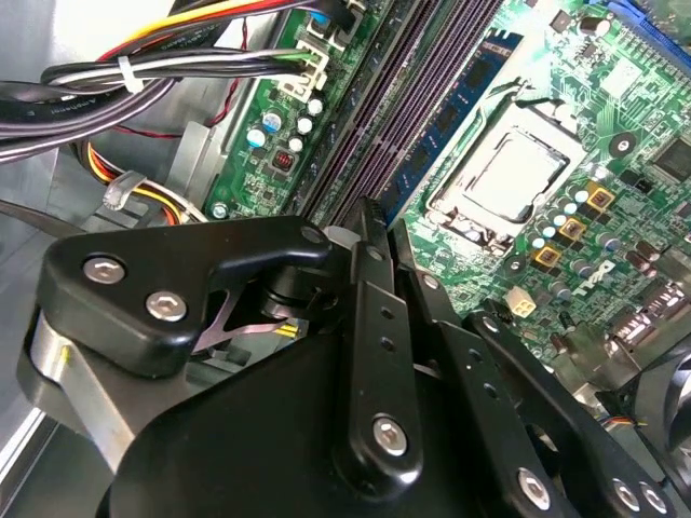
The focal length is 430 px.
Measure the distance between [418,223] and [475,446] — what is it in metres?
0.148

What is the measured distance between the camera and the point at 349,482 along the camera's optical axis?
62 millimetres

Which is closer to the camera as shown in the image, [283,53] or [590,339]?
[283,53]

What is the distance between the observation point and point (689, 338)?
192 mm

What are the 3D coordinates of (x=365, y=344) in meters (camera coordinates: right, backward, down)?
(0.004, -0.082, 0.017)

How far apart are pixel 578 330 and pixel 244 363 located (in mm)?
206

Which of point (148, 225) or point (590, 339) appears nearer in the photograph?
point (148, 225)

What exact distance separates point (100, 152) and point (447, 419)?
196 mm

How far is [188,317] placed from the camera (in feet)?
0.240

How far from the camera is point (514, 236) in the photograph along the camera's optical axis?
0.692 ft

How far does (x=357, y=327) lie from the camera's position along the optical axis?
8.7 centimetres

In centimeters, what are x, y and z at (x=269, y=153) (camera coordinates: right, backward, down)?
(-3.3, -18.9, -4.5)

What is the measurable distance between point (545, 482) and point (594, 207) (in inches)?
7.01

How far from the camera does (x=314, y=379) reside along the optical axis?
0.260ft

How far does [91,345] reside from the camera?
7.0 centimetres

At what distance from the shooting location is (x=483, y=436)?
0.073 metres

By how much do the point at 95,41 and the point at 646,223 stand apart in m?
0.273

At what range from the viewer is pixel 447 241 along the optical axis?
0.218m

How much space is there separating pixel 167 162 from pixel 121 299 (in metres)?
0.153

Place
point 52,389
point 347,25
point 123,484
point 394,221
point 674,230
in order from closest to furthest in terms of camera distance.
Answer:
1. point 123,484
2. point 52,389
3. point 347,25
4. point 394,221
5. point 674,230

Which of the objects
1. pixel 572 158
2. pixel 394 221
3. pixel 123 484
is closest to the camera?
pixel 123 484

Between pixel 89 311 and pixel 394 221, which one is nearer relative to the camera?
pixel 89 311

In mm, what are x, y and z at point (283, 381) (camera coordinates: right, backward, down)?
(-11, -76, 22)
